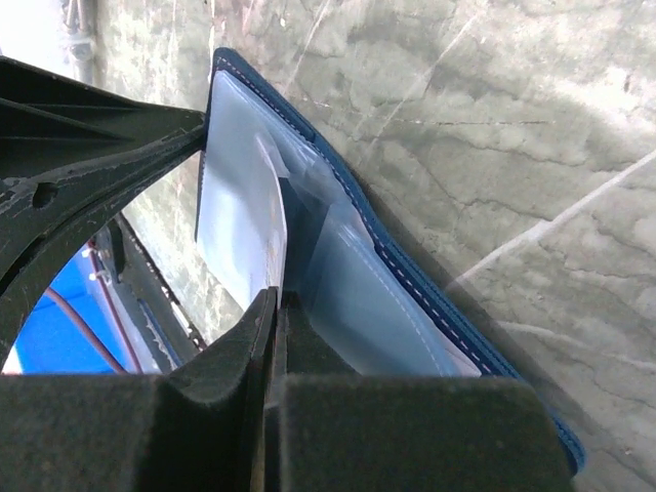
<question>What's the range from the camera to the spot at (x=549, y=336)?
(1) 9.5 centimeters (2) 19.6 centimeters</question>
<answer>(1)</answer>
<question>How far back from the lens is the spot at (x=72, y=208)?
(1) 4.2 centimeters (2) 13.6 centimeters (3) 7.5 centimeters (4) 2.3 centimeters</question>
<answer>(2)</answer>
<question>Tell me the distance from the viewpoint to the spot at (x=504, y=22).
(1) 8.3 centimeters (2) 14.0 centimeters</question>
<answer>(1)</answer>
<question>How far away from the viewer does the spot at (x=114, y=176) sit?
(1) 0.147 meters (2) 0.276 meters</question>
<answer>(1)</answer>
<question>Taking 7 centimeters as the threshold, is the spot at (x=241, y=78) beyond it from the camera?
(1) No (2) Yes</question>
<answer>(2)</answer>
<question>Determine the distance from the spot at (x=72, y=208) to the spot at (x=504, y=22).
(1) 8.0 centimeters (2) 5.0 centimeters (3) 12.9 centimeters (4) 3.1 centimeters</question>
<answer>(3)</answer>
